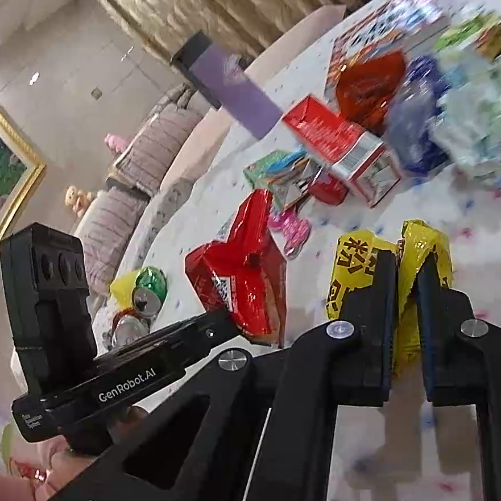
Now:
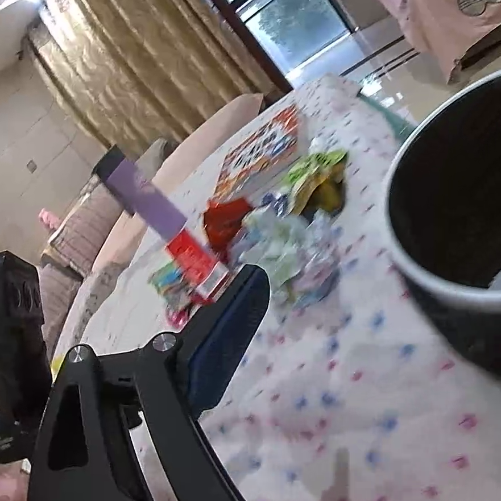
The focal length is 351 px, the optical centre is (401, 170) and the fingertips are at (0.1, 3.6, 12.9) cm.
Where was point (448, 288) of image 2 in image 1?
out of view
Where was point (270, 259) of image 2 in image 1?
[486, 107]
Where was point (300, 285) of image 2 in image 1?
out of view
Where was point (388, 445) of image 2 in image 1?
out of view
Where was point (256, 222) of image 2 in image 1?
[456, 58]
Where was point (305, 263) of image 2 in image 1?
out of view
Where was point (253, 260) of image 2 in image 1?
[463, 108]
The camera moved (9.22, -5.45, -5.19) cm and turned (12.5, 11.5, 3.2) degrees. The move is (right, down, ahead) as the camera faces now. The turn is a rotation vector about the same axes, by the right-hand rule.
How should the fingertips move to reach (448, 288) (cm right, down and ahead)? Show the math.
In image 1: out of view, so can't triangulate
Depth by eye ≈ 15.7 cm
Right of the camera ≈ 2.2 cm
Down from the camera ≈ 5.5 cm
From the fingertips = (right, down, depth) - fingertips = (2.2, 5.5, 15.7) - (0.1, 3.6, 12.9) = (2.1, 1.9, 2.8) cm
Between the fingers? no
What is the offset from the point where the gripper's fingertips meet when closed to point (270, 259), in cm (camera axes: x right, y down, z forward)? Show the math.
In image 1: (486, 107)
Lens distortion: too large to triangulate
Depth by eye ≈ 21.6 cm
Right of the camera ≈ -8.7 cm
Down from the camera ≈ 5.9 cm
From the fingertips = (right, down, depth) - fingertips = (-8.7, 5.9, 21.6) - (0.1, 3.6, 12.9) = (-8.8, 2.3, 8.7) cm
Between the fingers? no
